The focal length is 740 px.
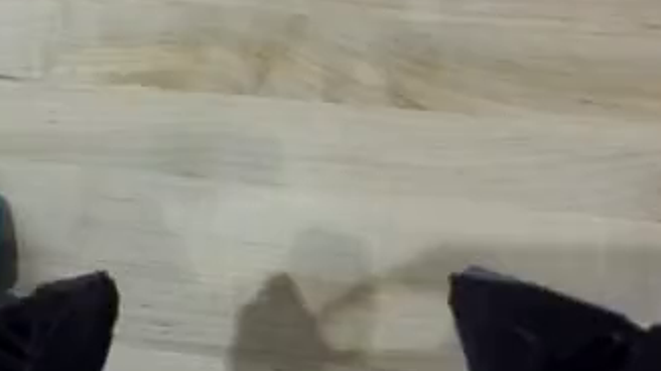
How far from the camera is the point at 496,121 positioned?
37.7 cm

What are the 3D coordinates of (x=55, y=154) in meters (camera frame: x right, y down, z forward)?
(-0.147, -0.017, 0.387)

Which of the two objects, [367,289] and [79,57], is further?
[79,57]

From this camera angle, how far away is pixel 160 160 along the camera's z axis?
15.11 inches

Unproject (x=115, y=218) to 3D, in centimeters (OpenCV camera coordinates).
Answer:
(-11.3, 1.7, 38.0)

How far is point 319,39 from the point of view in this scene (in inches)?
15.33

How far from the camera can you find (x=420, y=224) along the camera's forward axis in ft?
1.216

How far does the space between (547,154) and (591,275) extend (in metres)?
0.062

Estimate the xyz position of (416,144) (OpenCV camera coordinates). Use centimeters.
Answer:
(4.2, -2.0, 37.7)

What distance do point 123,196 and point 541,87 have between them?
21.9cm

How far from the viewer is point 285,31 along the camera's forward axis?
1.283 feet

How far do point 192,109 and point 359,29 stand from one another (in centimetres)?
9.6

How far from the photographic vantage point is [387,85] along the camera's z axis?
1.257 ft

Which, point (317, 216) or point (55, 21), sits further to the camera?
point (55, 21)

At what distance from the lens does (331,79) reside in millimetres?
385

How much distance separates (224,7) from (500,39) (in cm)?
14.3

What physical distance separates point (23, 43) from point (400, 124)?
209 mm

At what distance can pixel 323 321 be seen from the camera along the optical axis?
1.198 ft

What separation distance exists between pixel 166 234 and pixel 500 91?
0.605 ft

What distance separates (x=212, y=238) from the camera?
1.231 ft
